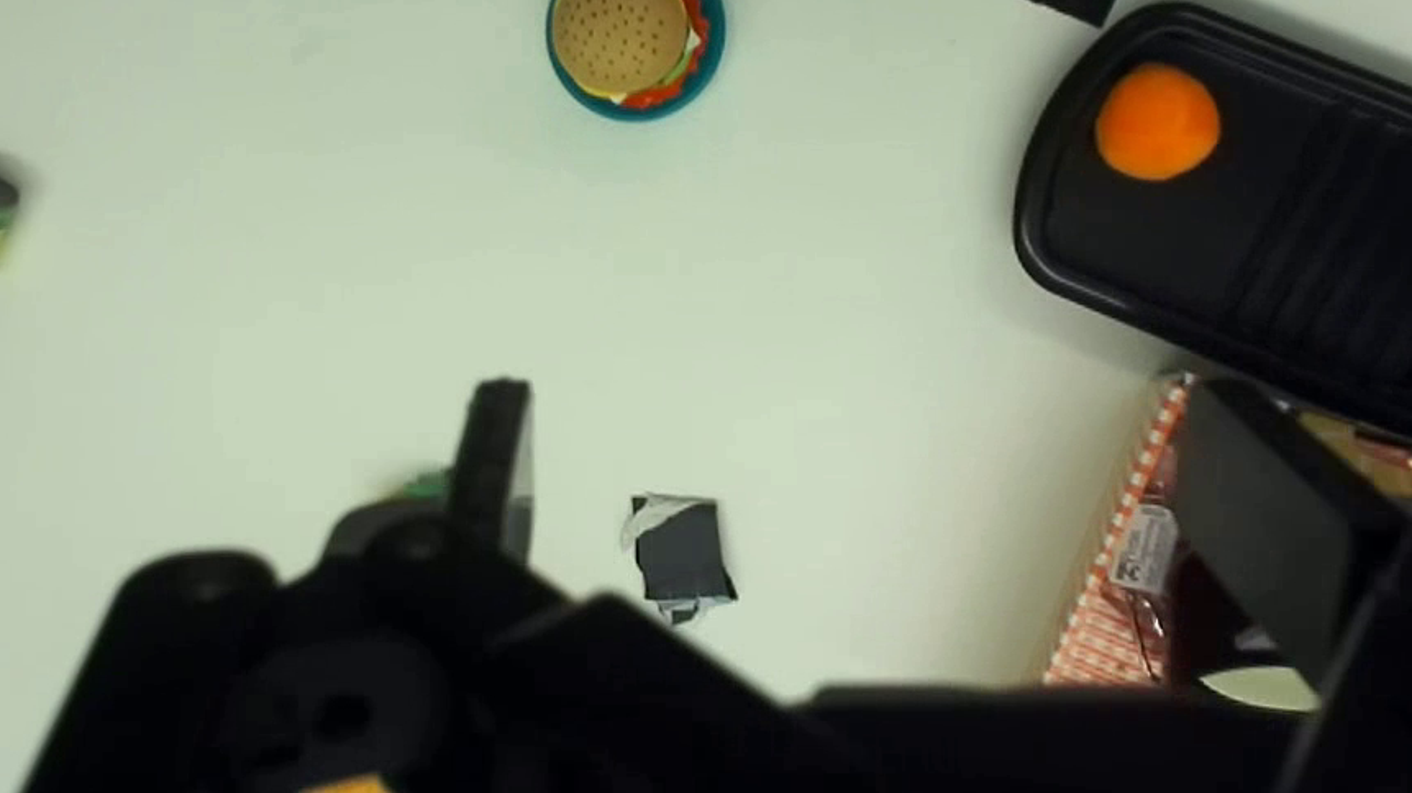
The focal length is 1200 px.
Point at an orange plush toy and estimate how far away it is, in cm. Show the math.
Position in the image: (1160, 123)
Opposite edges: (1125, 176), (1191, 76)
Size in the image = √((1191 − 1125)² + (176 − 76)²) = 120 px
Actual size ≈ 5.5 cm
Depth = focal length × actual size ÷ size in the image = 1200 × 5.5 ÷ 120 = 55.0 cm
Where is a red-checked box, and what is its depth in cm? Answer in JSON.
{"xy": [1097, 646], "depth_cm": 64.3}
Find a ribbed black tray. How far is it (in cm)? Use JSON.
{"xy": [1342, 236], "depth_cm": 60.2}
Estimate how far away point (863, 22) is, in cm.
63.7
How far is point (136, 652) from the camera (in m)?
0.098
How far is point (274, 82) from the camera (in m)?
0.715
